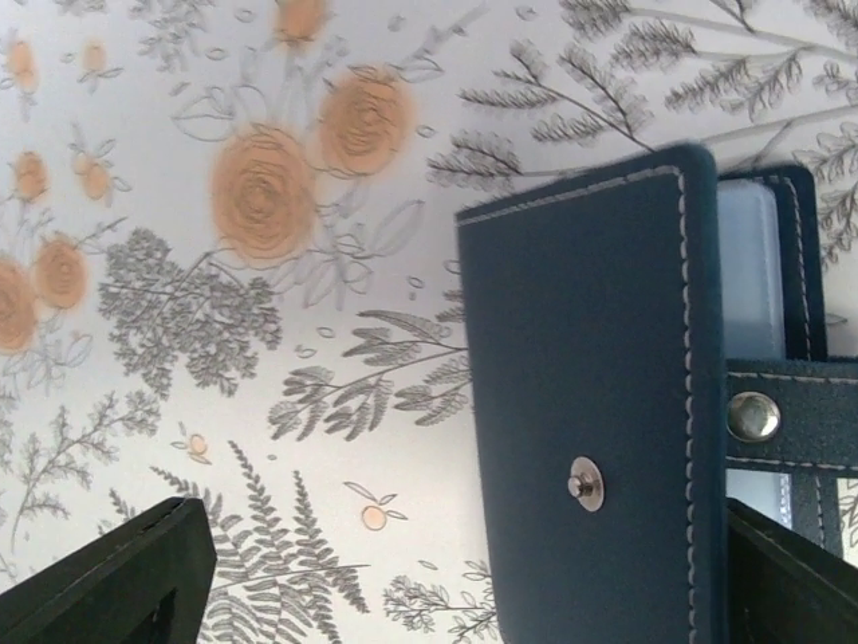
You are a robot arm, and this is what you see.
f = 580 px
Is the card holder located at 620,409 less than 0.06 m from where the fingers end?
Yes.

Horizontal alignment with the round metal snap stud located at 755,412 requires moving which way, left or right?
Right.

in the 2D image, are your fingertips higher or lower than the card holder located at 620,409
Lower.

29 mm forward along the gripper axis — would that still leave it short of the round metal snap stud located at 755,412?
No.

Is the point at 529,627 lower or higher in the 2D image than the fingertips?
Lower.

